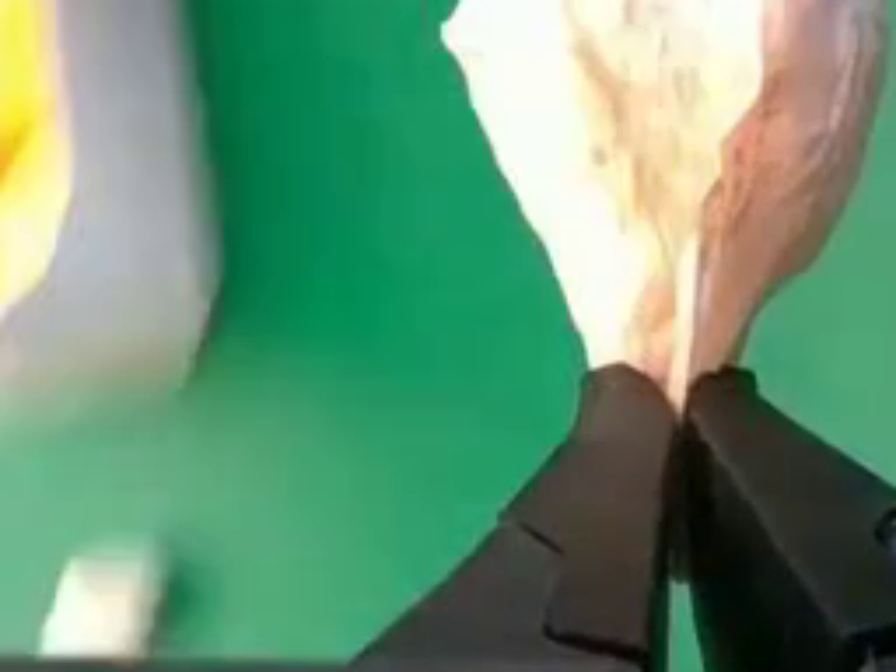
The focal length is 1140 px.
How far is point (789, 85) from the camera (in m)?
0.105
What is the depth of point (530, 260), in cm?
30.6
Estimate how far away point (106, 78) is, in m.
0.356
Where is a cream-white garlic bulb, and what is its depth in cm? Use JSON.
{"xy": [673, 61], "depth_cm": 10.6}
